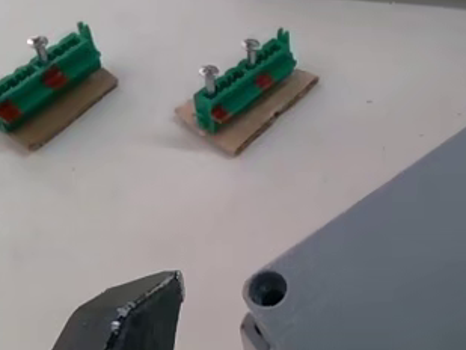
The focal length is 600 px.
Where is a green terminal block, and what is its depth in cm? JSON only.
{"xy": [240, 86], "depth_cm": 21.0}
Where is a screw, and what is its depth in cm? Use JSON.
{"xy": [210, 71], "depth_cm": 19.9}
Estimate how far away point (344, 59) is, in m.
0.242
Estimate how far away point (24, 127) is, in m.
0.208
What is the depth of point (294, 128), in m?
0.220
